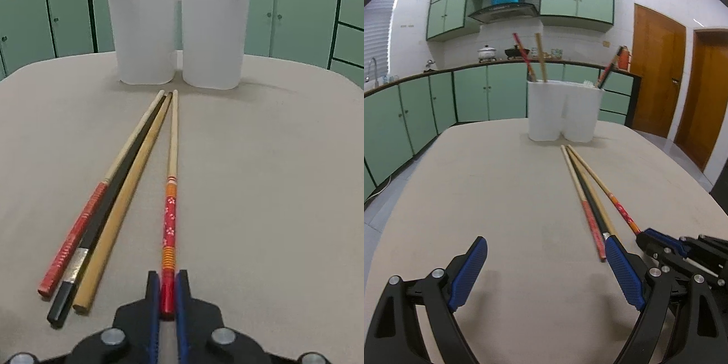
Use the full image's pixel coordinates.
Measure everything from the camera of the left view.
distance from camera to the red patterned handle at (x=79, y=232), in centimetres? Roughly 14.9 centimetres.
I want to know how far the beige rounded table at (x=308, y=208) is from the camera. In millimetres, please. I'd say 168 millimetres.
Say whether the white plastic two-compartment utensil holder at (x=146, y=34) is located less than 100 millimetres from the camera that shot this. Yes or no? no
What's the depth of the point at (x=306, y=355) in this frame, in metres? Roughly 0.066 metres.
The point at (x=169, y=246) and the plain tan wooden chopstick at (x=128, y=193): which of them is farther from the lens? I'd go with the plain tan wooden chopstick at (x=128, y=193).
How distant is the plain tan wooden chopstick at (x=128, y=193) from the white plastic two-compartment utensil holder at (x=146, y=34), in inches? I get 7.8 inches.
